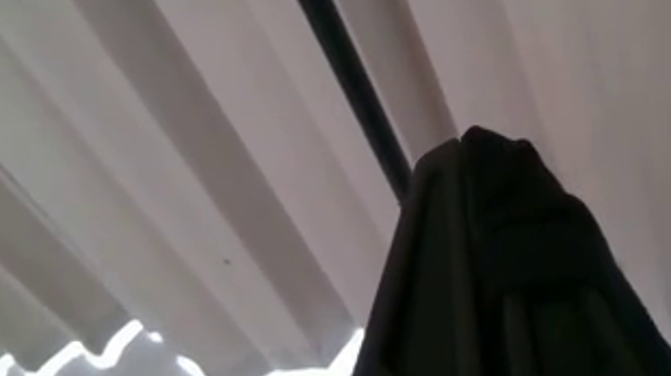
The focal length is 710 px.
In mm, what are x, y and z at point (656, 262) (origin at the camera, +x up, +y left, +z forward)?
(-114, -486, 1021)

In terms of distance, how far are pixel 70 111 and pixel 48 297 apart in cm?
77.7

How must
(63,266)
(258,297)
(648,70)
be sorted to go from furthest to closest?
(63,266), (258,297), (648,70)

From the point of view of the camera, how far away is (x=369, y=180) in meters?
1.094

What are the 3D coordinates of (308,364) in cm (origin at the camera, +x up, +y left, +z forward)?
(-35.7, 4.9, 144.4)

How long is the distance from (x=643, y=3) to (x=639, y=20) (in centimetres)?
2.2

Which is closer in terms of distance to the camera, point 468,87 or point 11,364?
point 468,87

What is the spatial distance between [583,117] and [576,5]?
0.541ft

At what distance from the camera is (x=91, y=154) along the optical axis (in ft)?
3.836

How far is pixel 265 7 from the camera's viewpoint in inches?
36.44

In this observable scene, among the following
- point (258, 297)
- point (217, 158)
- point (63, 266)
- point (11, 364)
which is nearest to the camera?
point (217, 158)

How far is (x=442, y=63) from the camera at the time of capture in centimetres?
91.5

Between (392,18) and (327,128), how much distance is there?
0.660 ft

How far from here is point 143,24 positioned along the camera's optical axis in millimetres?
1002

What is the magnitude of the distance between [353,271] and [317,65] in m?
0.423

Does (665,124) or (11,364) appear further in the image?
(11,364)

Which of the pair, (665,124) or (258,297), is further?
(258,297)

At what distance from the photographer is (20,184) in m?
1.267

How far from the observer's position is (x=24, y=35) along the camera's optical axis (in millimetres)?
1025

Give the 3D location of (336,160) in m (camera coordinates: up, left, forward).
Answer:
(0.040, -0.006, 1.084)

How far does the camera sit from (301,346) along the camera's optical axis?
4.635ft

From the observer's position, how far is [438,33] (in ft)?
2.905

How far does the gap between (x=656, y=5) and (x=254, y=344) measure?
0.974 metres
